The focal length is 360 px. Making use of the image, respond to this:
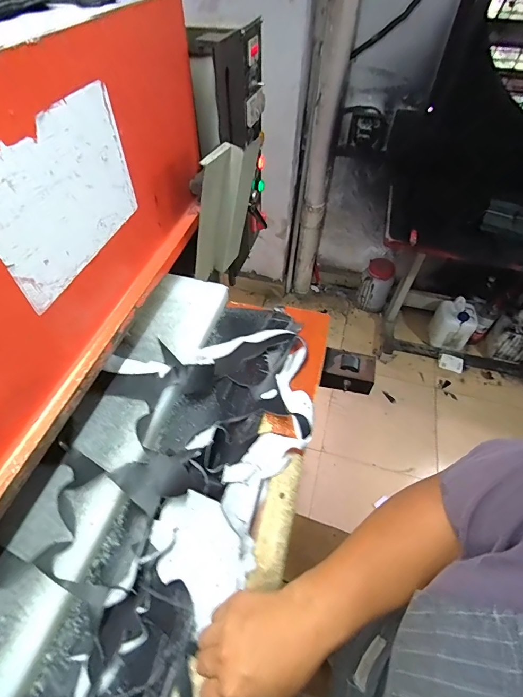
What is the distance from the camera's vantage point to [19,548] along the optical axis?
418mm

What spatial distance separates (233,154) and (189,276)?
0.243 m

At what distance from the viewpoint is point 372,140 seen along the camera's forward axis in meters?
1.581

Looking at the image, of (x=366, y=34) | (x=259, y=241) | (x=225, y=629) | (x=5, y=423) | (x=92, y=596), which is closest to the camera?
(x=225, y=629)

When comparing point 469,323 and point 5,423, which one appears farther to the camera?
point 469,323

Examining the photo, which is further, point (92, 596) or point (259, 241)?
point (259, 241)

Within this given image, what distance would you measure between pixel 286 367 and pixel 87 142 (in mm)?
412

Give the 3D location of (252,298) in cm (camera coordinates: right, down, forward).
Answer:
(-5.7, -31.0, 223.8)

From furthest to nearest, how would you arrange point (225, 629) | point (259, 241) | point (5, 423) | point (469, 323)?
1. point (259, 241)
2. point (469, 323)
3. point (5, 423)
4. point (225, 629)

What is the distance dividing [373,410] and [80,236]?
1534mm

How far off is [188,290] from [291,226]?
1.310 meters

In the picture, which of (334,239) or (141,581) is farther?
(334,239)

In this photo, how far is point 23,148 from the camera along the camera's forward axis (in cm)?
35.4

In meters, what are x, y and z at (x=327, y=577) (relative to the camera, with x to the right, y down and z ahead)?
(0.060, 0.208, 0.329)

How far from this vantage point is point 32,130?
1.183 ft

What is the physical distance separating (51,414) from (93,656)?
0.267 metres

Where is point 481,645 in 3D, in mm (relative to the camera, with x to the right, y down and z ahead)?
(120, 162, 196)

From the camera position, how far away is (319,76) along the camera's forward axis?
1409 mm

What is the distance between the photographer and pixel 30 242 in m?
0.386

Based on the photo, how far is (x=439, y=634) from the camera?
0.221m

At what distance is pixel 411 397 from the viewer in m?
1.762

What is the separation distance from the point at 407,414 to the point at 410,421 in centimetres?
3.9

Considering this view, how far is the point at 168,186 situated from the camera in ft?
2.164
